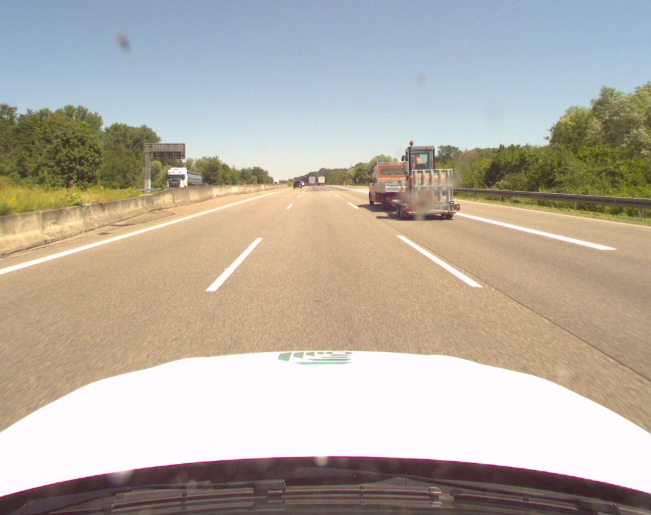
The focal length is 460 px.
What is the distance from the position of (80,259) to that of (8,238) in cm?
282

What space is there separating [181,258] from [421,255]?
15.4 ft

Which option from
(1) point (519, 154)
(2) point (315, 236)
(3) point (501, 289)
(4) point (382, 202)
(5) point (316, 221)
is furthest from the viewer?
(1) point (519, 154)

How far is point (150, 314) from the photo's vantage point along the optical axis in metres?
5.31

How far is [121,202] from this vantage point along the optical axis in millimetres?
18756

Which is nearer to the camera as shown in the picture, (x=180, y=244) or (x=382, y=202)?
(x=180, y=244)

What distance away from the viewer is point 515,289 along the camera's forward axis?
6418 mm

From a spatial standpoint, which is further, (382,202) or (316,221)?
(382,202)

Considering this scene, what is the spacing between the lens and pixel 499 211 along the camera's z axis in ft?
66.9

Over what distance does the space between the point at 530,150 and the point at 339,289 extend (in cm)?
3429

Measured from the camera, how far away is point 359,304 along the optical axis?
5.68m

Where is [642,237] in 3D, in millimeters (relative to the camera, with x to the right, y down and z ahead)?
(7660, -535, 11520)

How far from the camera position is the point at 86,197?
15.3m

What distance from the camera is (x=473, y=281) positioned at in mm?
6879

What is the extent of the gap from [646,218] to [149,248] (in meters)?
15.3

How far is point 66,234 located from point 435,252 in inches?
406

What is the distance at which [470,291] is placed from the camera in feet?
20.7

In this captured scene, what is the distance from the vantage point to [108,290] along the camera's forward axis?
645 cm

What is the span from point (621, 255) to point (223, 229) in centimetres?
1045

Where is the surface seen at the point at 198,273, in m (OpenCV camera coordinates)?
(-2.11, 0.24, 7.69)

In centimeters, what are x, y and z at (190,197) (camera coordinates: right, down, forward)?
(-940, -415, 3139)

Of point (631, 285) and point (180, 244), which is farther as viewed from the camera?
point (180, 244)

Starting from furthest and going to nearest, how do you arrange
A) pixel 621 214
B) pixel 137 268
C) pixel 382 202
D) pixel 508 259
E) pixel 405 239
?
pixel 382 202 → pixel 621 214 → pixel 405 239 → pixel 508 259 → pixel 137 268
